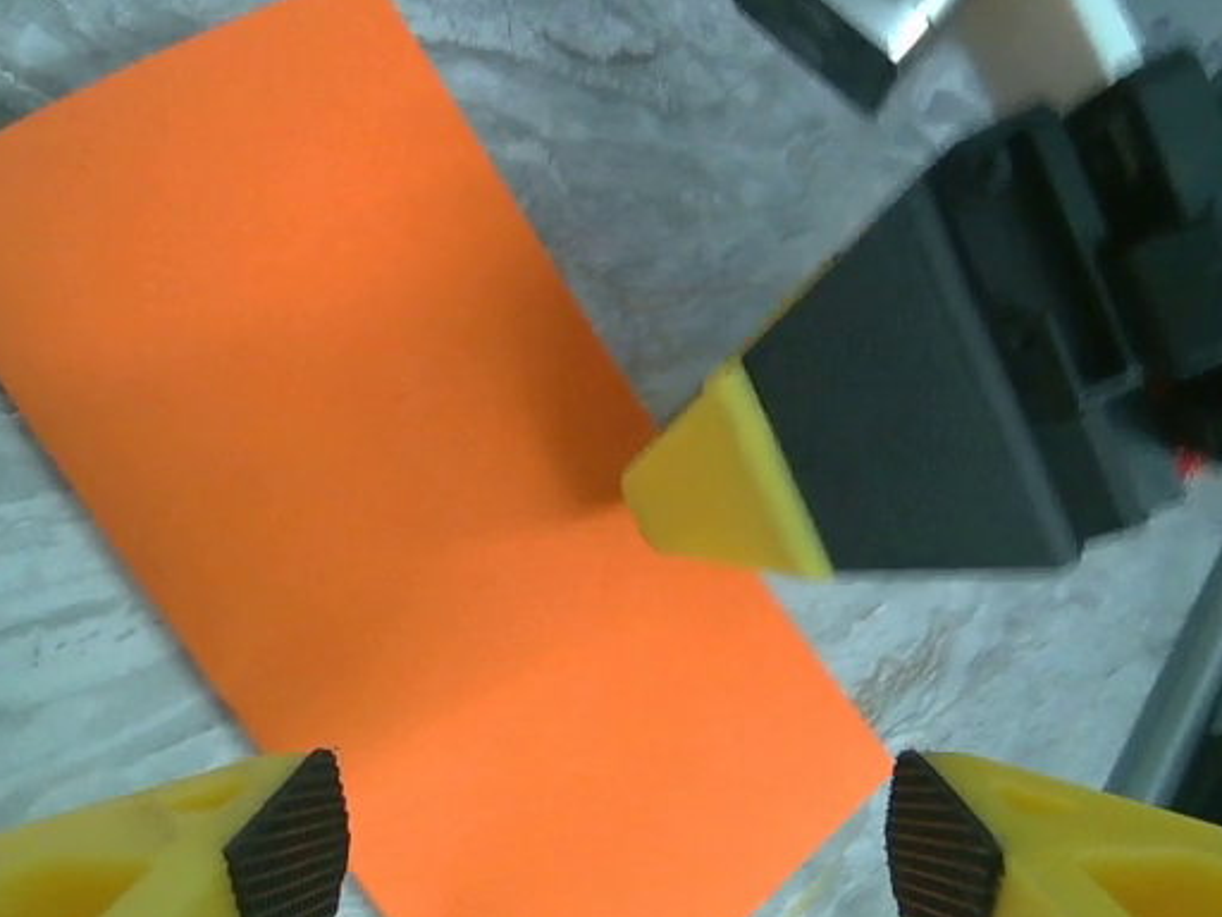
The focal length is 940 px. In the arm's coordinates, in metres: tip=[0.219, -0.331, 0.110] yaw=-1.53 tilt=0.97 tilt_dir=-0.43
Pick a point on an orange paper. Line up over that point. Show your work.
Orange paper: at (249, 278)
Going straight down, the gripper lands at: (321, 811)
Offset right in the picture: about -0.030 m
Offset up in the picture: about 0.089 m
Picture right, in the arm's axes = (cos(yaw), sin(yaw)) = (cos(-1.53), sin(-1.53)) = (0.041, -0.999)
Picture up, in the arm's axes = (-sin(yaw), cos(yaw)) = (0.999, 0.041)
Move = offset right * picture right + offset up * picture up = -0.030 * (0.041, -0.999) + 0.089 * (0.999, 0.041) = (0.088, 0.034) m
Target = tip + move = (0.219, -0.331) + (0.088, 0.034) = (0.307, -0.297) m
Distance to move = sqrt(0.088^2 + 0.034^2) = 0.094 m
Lined up before moving (within 0.02 m)? 0.094 >= 0.02, so no
